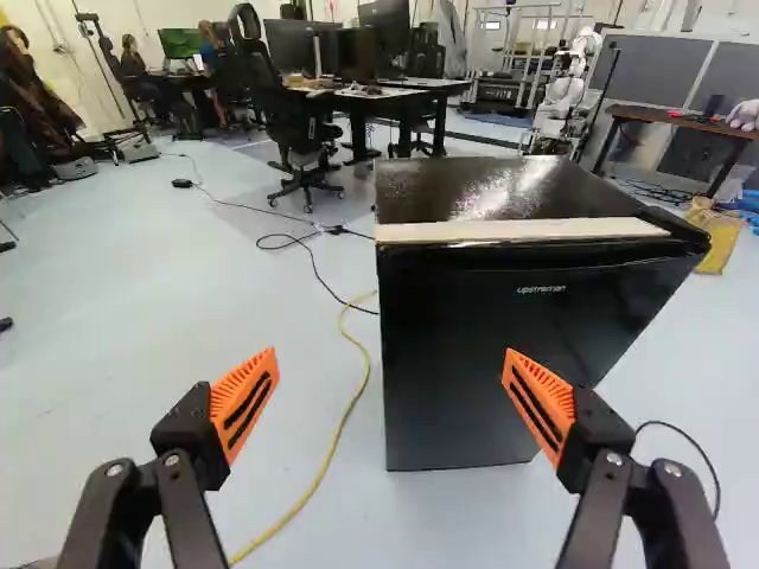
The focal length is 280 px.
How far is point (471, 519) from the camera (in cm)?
76.3
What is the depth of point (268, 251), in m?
1.82
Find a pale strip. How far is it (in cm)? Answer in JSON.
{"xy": [522, 231], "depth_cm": 39.9}
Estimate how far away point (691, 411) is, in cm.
100.9
